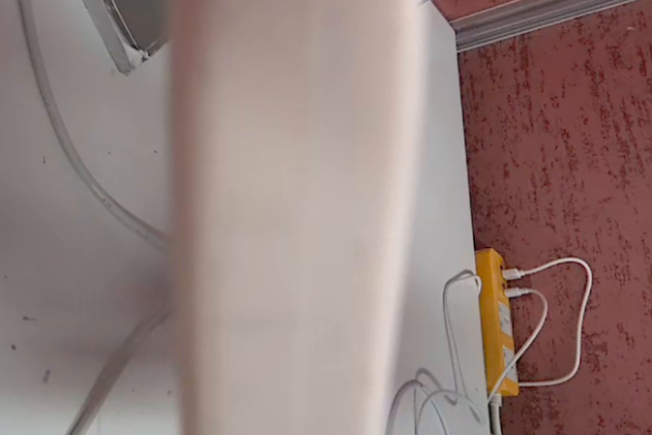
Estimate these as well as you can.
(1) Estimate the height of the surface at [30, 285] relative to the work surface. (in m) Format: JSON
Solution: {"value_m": 0.000}
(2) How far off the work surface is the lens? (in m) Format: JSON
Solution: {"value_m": 0.246}
